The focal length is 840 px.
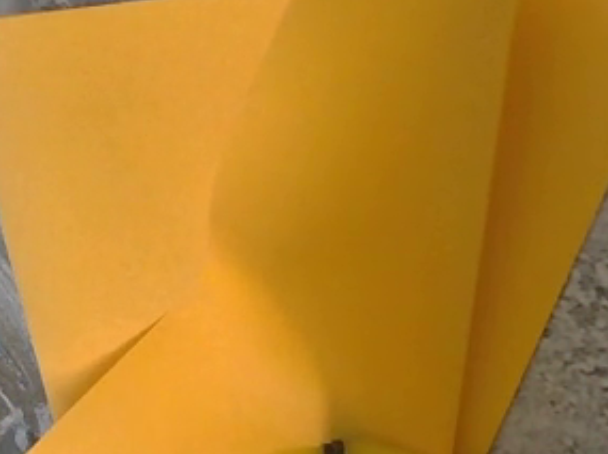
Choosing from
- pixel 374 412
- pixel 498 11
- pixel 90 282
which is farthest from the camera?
pixel 90 282

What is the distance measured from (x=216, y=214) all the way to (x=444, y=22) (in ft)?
0.112

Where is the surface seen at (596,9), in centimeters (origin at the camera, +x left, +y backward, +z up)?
(-2.3, -6.3, 1.7)

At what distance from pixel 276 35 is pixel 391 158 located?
17mm

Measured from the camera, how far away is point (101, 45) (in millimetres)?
94

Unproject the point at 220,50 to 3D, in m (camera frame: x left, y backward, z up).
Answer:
(0.008, -0.085, 0.018)

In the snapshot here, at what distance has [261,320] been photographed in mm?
91

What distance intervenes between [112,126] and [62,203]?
0.050 ft

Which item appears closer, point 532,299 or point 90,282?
point 532,299

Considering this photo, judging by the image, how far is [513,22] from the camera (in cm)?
6.6

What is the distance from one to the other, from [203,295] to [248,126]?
2.3cm

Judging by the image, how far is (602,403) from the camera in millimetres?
75

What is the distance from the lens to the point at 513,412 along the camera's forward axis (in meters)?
0.081

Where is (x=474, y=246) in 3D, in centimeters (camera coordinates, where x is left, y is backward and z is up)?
(-1.5, -7.5, -0.2)

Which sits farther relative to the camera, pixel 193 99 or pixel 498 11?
pixel 193 99

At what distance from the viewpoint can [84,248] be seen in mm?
106

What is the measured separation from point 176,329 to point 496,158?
0.158 feet

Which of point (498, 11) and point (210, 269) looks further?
point (210, 269)

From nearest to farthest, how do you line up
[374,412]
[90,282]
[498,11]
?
1. [498,11]
2. [374,412]
3. [90,282]

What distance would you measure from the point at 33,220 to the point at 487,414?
6.4cm

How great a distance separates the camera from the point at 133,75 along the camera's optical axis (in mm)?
92

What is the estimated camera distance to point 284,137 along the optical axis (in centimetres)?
8.1

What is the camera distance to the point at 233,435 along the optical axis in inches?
3.98
